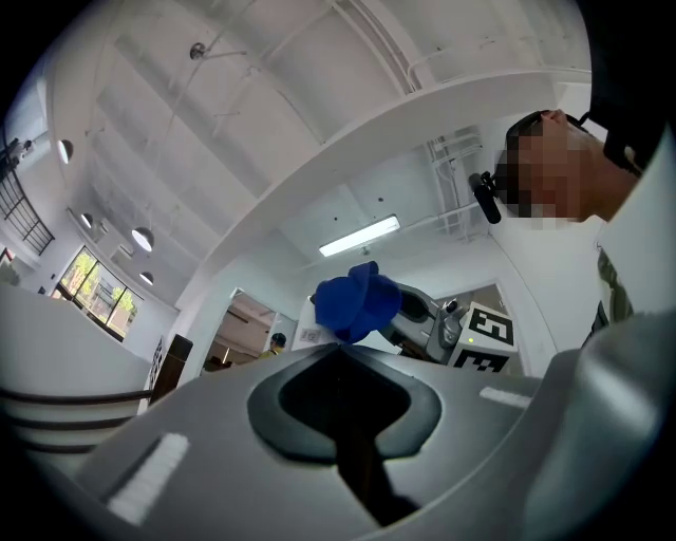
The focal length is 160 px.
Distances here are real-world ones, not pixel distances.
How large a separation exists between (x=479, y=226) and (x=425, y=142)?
2617 mm

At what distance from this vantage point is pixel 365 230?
206.3cm

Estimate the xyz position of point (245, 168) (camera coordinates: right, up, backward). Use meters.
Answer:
(-1.562, 1.681, -2.221)

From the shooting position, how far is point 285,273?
3494mm

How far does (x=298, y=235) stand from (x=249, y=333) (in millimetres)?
4482

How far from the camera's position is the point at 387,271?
9.334 ft

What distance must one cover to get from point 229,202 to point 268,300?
6.857 ft

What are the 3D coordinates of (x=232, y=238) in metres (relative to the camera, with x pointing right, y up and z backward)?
(-0.949, 0.267, -1.278)

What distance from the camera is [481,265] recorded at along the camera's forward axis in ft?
6.29

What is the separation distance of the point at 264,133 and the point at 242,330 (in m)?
5.98

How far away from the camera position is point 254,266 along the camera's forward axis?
2.91m

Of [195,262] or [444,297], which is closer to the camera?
[444,297]

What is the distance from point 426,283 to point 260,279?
9.733ft

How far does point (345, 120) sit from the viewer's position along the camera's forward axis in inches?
65.36

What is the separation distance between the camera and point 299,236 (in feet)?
11.36

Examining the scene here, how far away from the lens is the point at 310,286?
3653 millimetres

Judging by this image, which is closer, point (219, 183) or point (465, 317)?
point (465, 317)

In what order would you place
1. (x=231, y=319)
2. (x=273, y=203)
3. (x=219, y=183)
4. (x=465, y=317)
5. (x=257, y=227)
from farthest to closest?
(x=231, y=319)
(x=219, y=183)
(x=257, y=227)
(x=273, y=203)
(x=465, y=317)

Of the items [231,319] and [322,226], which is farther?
[231,319]

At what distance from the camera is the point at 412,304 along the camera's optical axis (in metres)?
0.23

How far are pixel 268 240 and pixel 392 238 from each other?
2.65m

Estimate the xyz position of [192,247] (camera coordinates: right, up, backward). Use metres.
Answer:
(-3.959, 0.547, -3.451)

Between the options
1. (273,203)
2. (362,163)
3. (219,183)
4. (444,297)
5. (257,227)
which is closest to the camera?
(362,163)
